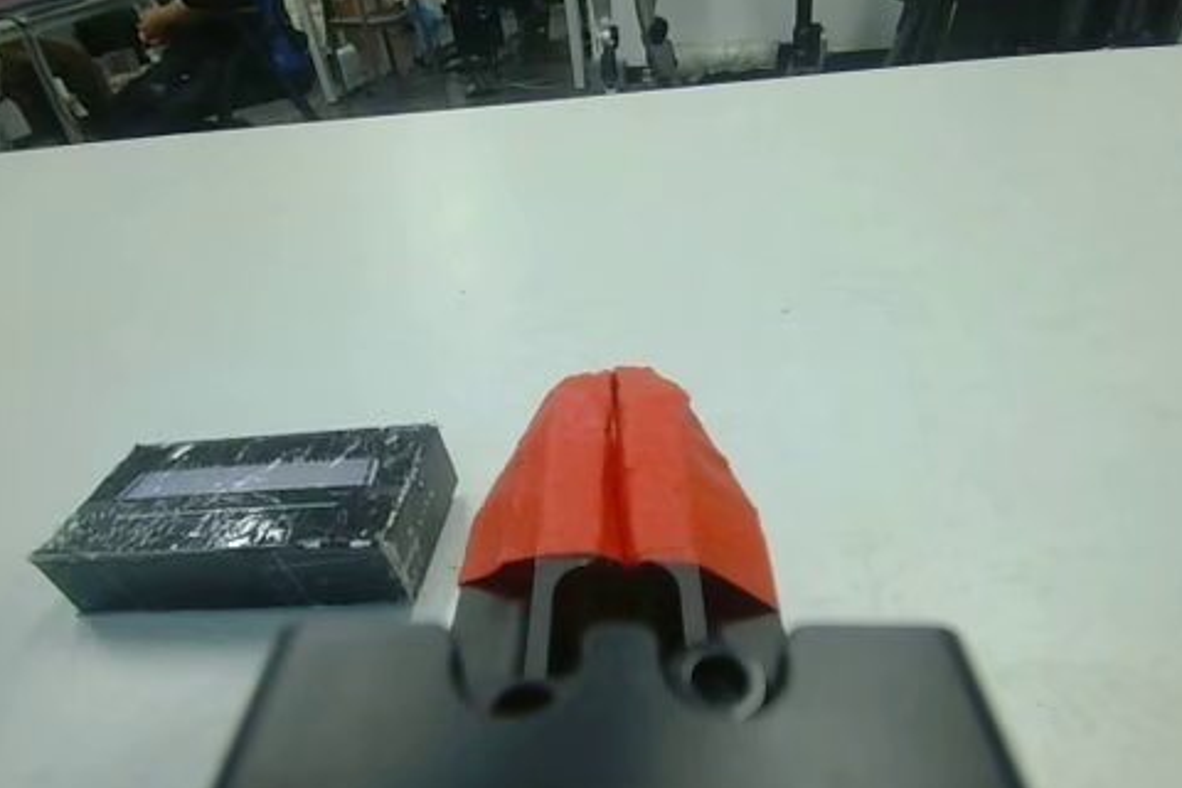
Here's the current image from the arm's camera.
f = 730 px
depth at the box at [217, 560] (centimeters): 21.3
